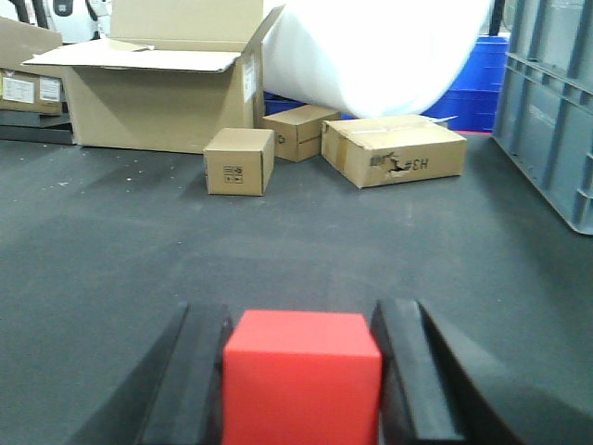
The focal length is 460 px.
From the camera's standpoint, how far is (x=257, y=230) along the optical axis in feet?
2.55

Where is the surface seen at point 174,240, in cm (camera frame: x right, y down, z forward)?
(-20.0, 5.6, 74.9)

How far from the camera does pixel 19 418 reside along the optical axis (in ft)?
1.46

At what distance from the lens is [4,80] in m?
1.21

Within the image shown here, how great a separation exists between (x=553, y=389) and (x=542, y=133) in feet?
1.92

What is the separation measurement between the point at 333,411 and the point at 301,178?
88.8 centimetres

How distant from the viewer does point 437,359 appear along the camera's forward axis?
0.287 ft

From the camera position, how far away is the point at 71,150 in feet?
3.76

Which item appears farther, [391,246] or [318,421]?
[391,246]

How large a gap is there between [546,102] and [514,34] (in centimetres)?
22.4

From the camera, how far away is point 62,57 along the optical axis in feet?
3.31

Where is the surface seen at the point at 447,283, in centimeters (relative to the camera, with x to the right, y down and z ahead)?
(20.8, 10.6, 63.6)

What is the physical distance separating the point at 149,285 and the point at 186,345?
1.924ft

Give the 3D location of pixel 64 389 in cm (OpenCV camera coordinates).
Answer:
(-24.0, 18.9, 47.5)

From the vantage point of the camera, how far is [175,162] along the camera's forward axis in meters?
1.07

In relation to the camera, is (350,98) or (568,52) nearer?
(568,52)

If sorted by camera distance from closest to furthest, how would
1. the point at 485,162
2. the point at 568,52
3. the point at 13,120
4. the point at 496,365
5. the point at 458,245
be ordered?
the point at 496,365, the point at 458,245, the point at 568,52, the point at 485,162, the point at 13,120

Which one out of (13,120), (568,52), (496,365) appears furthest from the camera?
(13,120)

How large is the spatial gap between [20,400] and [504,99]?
1.12 metres

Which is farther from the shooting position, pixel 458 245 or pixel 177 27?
pixel 177 27

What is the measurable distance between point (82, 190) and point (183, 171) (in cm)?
20.5

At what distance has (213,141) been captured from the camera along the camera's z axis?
36.14 inches

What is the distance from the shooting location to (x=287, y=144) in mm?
1066
